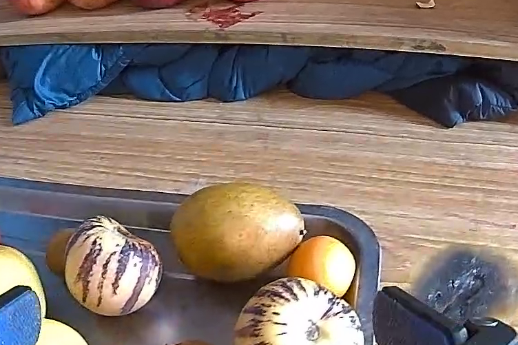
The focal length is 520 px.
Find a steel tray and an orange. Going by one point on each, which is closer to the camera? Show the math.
Steel tray: pixel (187, 306), depth: about 26.9 cm
Orange: pixel (321, 259), depth: about 24.2 cm
Comparison: 24.2 < 26.9
Closer: orange
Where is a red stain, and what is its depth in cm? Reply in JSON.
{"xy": [221, 16], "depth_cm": 40.7}
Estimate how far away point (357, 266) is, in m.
0.26
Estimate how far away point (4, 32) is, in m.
0.47
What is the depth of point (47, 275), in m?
0.30
